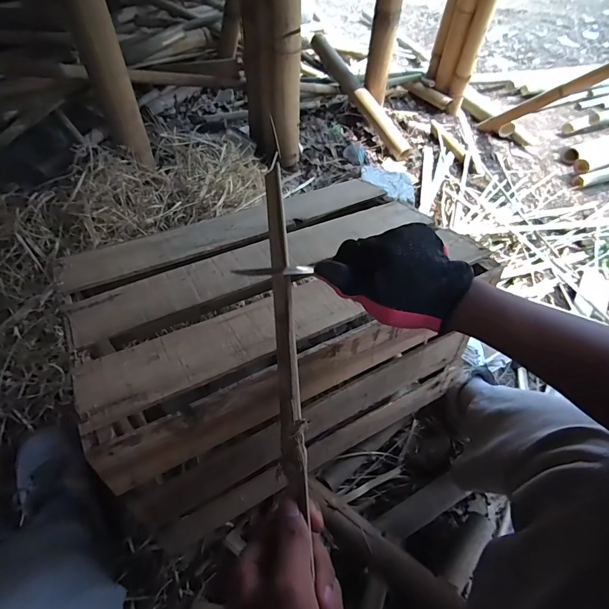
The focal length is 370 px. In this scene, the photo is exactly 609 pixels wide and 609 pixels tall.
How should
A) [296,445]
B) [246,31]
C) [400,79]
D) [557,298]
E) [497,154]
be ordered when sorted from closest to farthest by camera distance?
[296,445], [557,298], [246,31], [497,154], [400,79]

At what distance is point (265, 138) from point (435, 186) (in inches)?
26.88

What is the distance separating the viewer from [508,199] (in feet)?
4.686

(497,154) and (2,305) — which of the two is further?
(497,154)

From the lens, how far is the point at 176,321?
0.880 meters

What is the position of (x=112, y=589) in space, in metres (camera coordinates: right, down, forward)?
(-0.230, 0.342, 0.443)

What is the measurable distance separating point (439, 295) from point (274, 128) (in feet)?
3.867

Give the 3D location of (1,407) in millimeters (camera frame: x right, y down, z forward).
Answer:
(-622, 212, 757)

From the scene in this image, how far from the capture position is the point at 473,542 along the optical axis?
0.650 m

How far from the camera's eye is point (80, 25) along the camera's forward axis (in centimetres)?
88.7

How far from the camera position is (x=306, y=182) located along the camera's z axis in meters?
1.405

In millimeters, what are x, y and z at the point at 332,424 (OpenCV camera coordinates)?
(45, 194, 596)

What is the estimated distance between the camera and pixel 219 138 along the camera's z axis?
1291mm

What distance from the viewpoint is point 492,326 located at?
0.348 meters

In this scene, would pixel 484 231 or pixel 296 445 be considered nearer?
pixel 296 445

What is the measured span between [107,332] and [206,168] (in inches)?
33.72

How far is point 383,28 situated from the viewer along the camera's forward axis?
1.411 m

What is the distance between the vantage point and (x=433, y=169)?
1.534 meters

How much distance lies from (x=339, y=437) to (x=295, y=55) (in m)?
1.138

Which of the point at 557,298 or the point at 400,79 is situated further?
the point at 400,79

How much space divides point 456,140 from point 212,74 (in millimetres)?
1068

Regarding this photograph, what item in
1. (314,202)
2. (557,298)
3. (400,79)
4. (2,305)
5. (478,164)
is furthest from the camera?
(400,79)

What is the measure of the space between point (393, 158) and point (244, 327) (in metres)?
1.344
